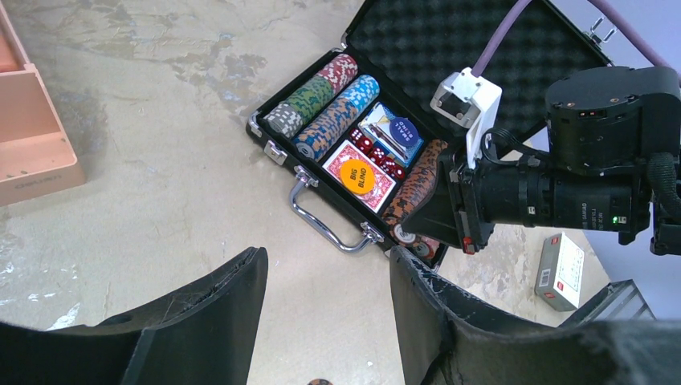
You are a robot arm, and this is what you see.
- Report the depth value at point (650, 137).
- about 20.9 cm
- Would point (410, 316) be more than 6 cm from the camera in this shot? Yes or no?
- yes
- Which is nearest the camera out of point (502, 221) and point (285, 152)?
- point (502, 221)
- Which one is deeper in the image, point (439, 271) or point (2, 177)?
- point (439, 271)
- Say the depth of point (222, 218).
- about 37.7 cm
